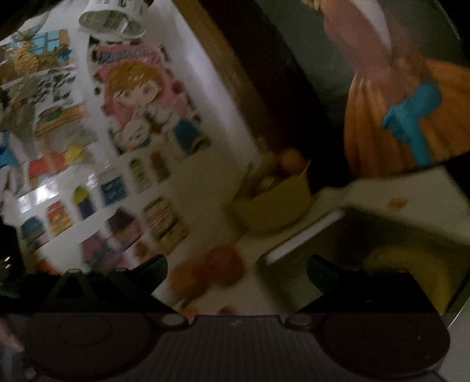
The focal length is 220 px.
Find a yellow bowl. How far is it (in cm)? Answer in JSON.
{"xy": [281, 206], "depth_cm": 41.6}
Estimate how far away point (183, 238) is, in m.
0.42
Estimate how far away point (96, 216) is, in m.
0.30
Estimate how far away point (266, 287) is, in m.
0.28
